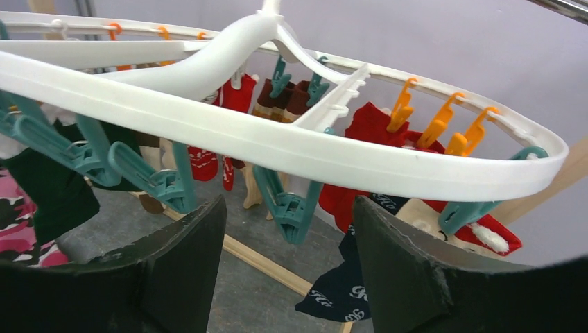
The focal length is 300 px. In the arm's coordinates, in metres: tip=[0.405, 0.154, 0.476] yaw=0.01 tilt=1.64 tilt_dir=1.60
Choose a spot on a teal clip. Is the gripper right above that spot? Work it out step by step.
Teal clip: at (462, 213)
Going straight down, the gripper lands at: (283, 213)
Gap right in the image ≈ 0.119 m
Gap up in the image ≈ 0.022 m
Image right, in the arm's axes = (cos(yaw), sin(yaw)) = (cos(0.01), sin(0.01)) = (1.000, 0.010)
Image up, in the arm's axes = (-sin(yaw), cos(yaw)) = (-0.010, 1.000)
Move = gap right × image right + gap up × image up = 0.119 × (1.000, 0.010) + 0.022 × (-0.010, 1.000) = (0.119, 0.023) m
Target = tip + move = (0.405, 0.154) + (0.119, 0.023) = (0.524, 0.177) m
Length of the move = √(0.119² + 0.023²) = 0.121 m
Lined up (within 0.02 m)? 0.121 ≥ 0.02, so no
